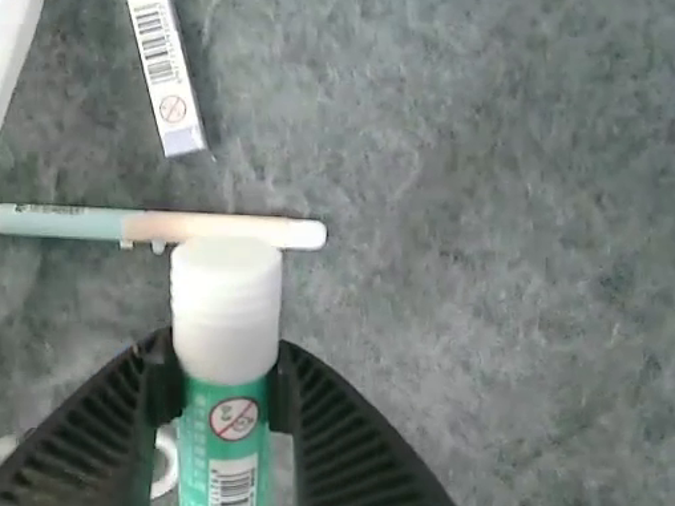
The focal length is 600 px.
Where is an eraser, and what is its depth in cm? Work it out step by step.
Position in the image: (160, 45)
Endpoints: (145, 75), (187, 65)
Apparent size = sqrt((187 - 145)**2 + (75 - 65)**2) = 43 px
Real size ~ 1.7 cm
Depth = focal length * real size / apparent size = 600 * 1.7 / 43 = 23.7 cm
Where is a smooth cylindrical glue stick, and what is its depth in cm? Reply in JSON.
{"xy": [225, 278], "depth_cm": 11.1}
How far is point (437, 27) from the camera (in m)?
0.234
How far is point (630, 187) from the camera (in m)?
0.239
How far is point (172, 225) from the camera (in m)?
0.240
